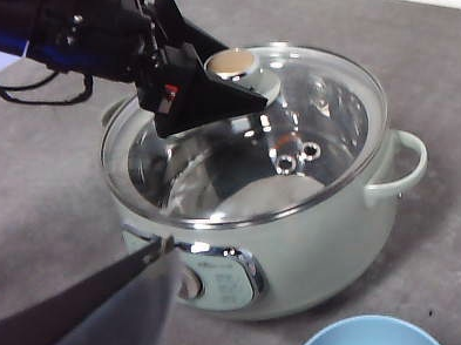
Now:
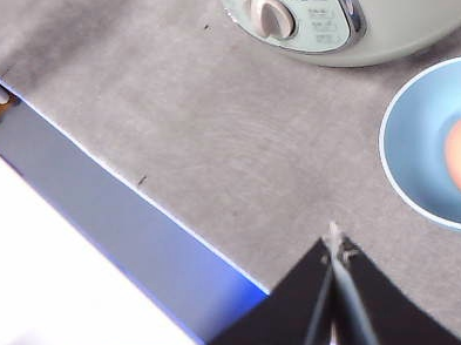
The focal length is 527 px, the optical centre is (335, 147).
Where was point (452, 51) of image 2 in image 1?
[347, 303]
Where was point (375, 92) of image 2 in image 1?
[278, 344]
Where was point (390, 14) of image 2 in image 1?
[290, 277]
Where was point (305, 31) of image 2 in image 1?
[211, 292]
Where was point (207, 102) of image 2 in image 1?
out of view
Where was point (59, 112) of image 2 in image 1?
out of view
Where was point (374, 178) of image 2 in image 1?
out of view
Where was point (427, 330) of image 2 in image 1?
on the gripper
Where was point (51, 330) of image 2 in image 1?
out of view
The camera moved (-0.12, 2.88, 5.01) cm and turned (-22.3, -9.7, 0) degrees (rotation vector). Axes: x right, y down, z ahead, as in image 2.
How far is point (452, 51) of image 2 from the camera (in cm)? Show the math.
In image 1: (347, 303)
Lens distortion: small
With the camera's turn undone = (347, 303) rotated by (22.3, 9.7, 0) degrees = (436, 94)
Parallax in y = 94 - 51 = 43 px
Pixels from centre = 94 - 147 = -53 px
Depth = (focal length * move down - pixels from centre * move ahead) / parallax = (527 * 2.88 - (-53) * 5.01) / 43 = (1517.76 - (-265.53)) / 43 = 1783.29 / 43 = 41.5 cm
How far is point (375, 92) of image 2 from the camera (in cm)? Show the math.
In image 1: (278, 344)
Lens distortion: small
With the camera's turn undone = (278, 344) rotated by (22.3, 9.7, 0) degrees = (369, 130)
Parallax in y = 130 - 92 = 38 px
Pixels from centre = 130 - 147 = -17 px
Depth = (focal length * move down - pixels from centre * move ahead) / parallax = (527 * 2.88 - (-17) * 5.01) / 38 = (1517.76 - (-85.17)) / 38 = 1602.93 / 38 = 42.2 cm
